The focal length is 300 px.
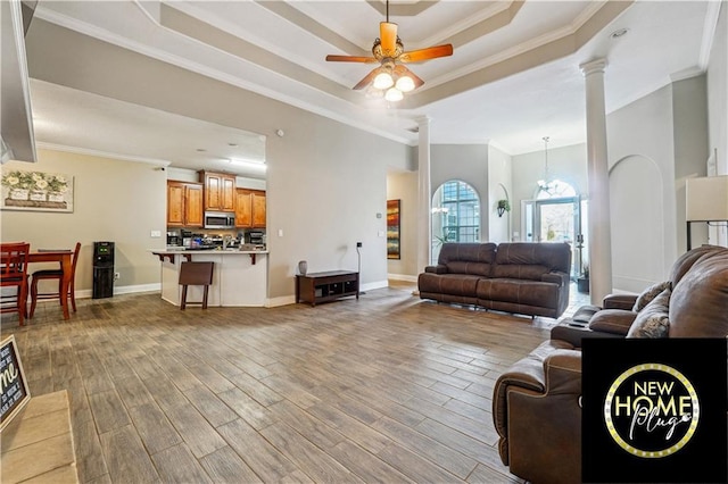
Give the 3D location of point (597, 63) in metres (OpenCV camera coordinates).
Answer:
(3.10, -2.37, 4.03)

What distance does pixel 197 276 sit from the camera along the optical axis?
4652 mm

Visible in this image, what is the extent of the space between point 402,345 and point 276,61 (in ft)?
13.8

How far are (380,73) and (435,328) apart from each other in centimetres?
297

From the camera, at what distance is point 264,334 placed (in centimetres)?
351

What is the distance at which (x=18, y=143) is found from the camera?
265cm

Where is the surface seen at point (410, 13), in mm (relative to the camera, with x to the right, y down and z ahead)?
(604, -3007, 3986)

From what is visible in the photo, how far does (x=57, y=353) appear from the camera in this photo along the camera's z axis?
289 cm

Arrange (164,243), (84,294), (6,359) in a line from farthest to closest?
(164,243) → (84,294) → (6,359)

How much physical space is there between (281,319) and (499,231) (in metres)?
6.48

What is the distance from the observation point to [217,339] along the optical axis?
11.0 ft

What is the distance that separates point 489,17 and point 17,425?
544cm

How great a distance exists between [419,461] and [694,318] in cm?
128

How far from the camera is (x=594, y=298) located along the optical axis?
4043 mm

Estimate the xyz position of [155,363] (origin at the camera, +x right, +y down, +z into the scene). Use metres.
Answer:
(-1.86, 1.08, 2.70)

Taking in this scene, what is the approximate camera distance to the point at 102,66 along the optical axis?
11.2ft

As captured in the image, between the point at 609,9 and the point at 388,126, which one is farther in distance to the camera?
the point at 388,126

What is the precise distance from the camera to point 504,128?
6.76m

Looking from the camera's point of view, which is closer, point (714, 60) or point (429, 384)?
point (429, 384)

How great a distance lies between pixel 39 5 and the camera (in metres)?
2.97

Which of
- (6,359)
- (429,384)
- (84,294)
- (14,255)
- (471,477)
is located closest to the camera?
(6,359)

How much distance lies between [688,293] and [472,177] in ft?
22.9

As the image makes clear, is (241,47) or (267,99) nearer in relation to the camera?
(241,47)
